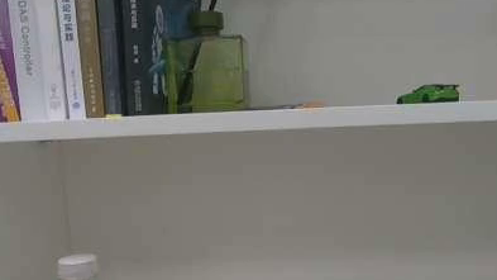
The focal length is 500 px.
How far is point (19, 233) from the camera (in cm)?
59.1
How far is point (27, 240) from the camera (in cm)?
60.7
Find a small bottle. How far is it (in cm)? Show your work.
Pixel: (206, 71)
Opposite edges: (166, 63), (244, 59)
Apparent span = √((244 − 166)² + (63 − 59)²) = 78 px
Physical span ≈ 9.0 cm
Distance from the camera = focal length × physical span / apparent span = 500 × 9.0 / 78 = 57.7 cm
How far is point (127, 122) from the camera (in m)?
0.462
